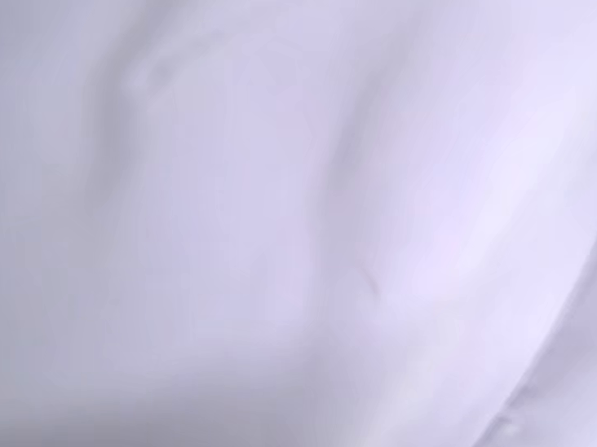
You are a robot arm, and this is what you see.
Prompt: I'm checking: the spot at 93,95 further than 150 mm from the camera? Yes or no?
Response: No

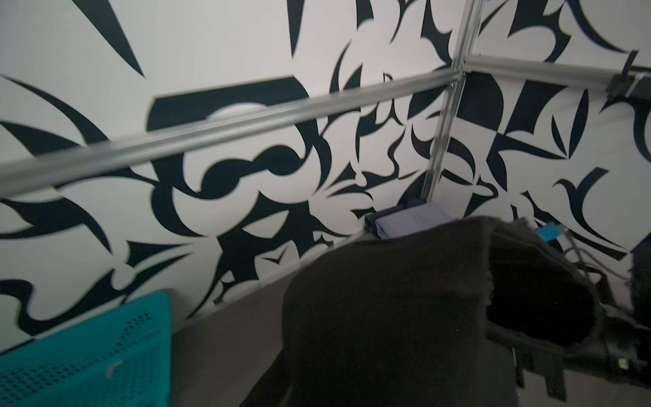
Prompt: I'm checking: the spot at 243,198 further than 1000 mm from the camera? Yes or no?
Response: No

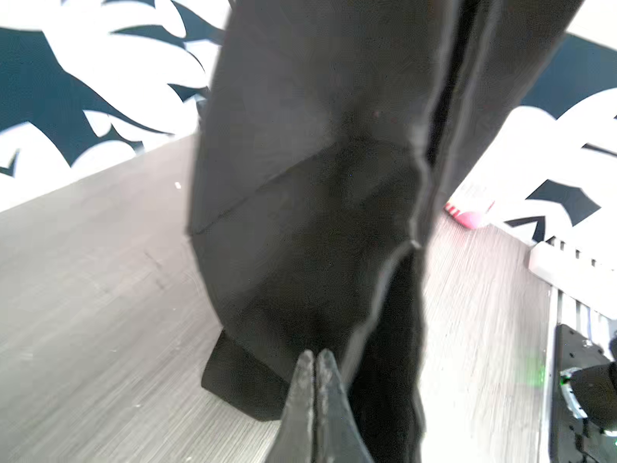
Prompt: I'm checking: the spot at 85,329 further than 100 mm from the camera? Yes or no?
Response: Yes

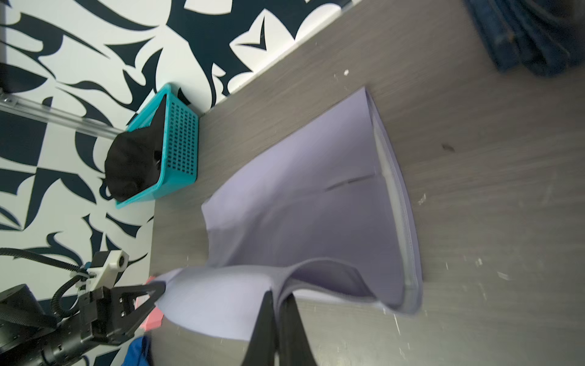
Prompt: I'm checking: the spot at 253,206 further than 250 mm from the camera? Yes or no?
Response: Yes

